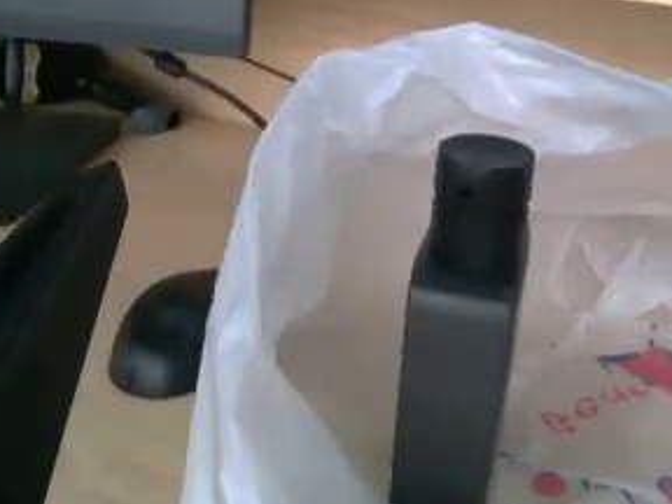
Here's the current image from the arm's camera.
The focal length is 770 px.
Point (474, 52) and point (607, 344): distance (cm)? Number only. 18.4
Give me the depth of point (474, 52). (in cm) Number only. 29.1
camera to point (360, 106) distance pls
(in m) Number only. 0.279
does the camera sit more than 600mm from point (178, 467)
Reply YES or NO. NO
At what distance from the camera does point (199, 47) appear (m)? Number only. 0.487
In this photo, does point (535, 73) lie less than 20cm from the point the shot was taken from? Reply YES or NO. NO
